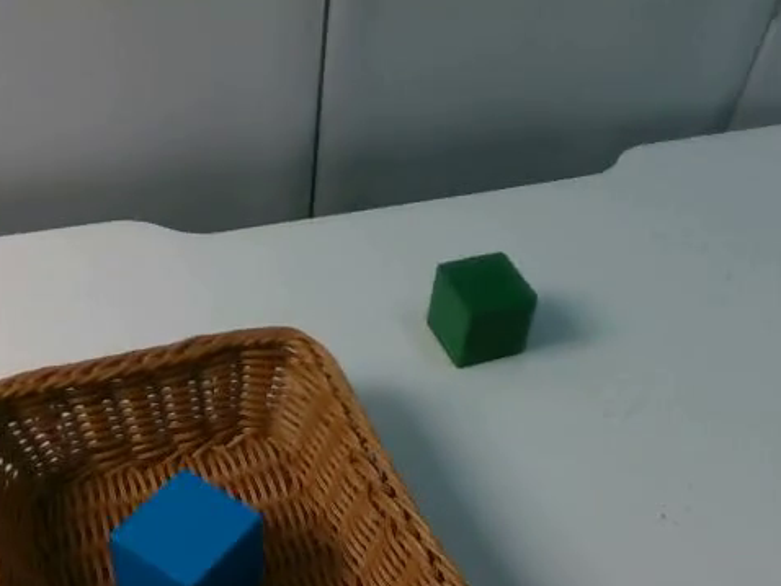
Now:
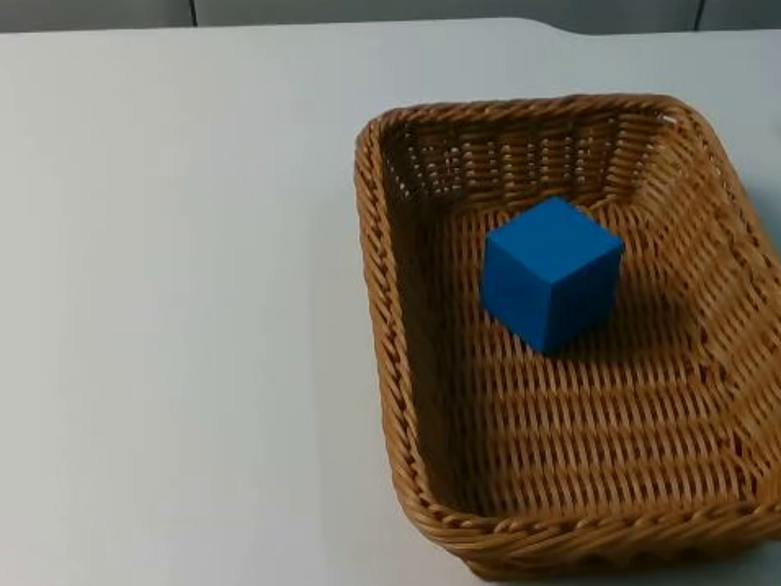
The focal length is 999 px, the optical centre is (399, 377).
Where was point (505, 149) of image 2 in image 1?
[124, 403]
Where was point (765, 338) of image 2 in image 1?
out of view
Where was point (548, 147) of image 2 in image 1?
[171, 394]
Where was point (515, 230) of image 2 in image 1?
[144, 523]
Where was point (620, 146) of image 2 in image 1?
[246, 381]
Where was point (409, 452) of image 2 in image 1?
out of view
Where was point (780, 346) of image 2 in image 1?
out of view
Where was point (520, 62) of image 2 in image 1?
[133, 275]
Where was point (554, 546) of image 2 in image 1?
out of view
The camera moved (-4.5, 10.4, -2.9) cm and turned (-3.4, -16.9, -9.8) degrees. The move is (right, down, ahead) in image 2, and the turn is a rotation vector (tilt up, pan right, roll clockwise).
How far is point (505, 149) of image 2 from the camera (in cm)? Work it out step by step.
Match in image 1: (124, 403)
Lens distortion: small
Corrected for the turn = (124, 403) rotated by (3.4, 16.9, 9.8) degrees = (428, 323)
Shift in y = 323 - 149 = 174 px
Pixels from centre = 323 - 377 = -54 px
Depth = (focal length · move down - pixels from centre · move ahead) / shift = (999 · 10.4 - (-54) · (-2.9)) / 174 = (10389.6 - 156.6) / 174 = 10233 / 174 = 58.8 cm
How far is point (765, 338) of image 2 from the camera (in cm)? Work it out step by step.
Match in image 1: out of view, so can't triangulate
Depth ≈ 47.6 cm
